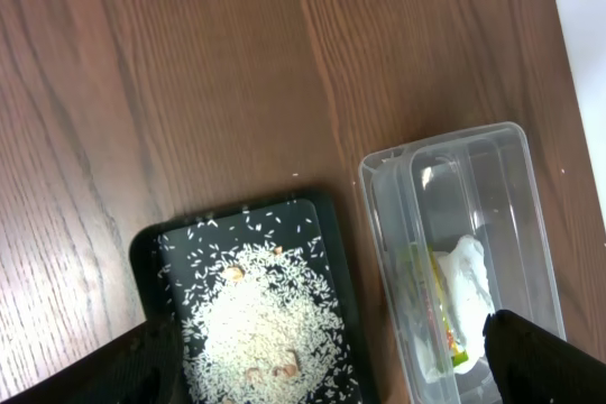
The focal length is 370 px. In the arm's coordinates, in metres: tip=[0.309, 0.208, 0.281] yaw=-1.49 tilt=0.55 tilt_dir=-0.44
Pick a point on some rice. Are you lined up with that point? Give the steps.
Rice: pixel (254, 320)
Spot straight below the gripper: (245, 239)
Error right in the image ~ 0.008 m
Error up in the image ~ -0.083 m
Image right, in the arm's axes = (cos(yaw), sin(yaw)) = (cos(-1.49), sin(-1.49)) = (0.081, -0.997)
Image up, in the arm's axes = (-sin(yaw), cos(yaw)) = (0.997, 0.081)
Move = error right * image right + error up * image up = 0.008 * (0.081, -0.997) + (-0.083) * (0.997, 0.081) = (-0.082, -0.015) m
New position = tip + move = (0.309, 0.208) + (-0.082, -0.015) = (0.227, 0.193) m
Length of the move = sqrt((-0.082)**2 + (-0.015)**2) = 0.083 m
Lined up (within 0.02 m)? 0.083 >= 0.02, so no
